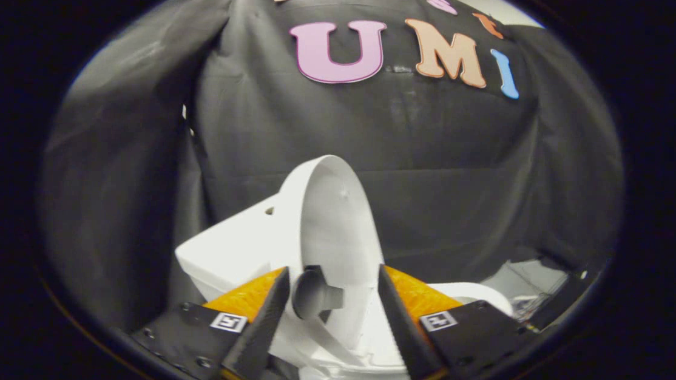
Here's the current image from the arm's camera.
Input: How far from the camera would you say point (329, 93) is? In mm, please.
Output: around 528 millimetres
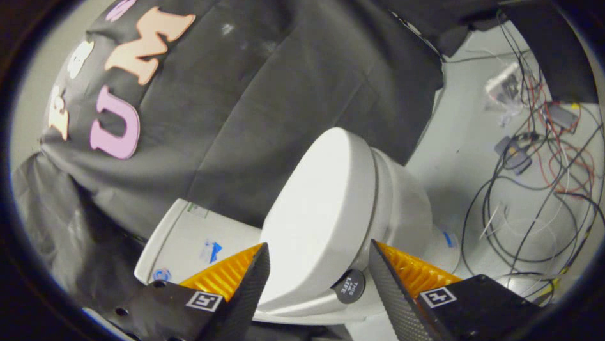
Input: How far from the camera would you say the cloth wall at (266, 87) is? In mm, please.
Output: around 666 millimetres
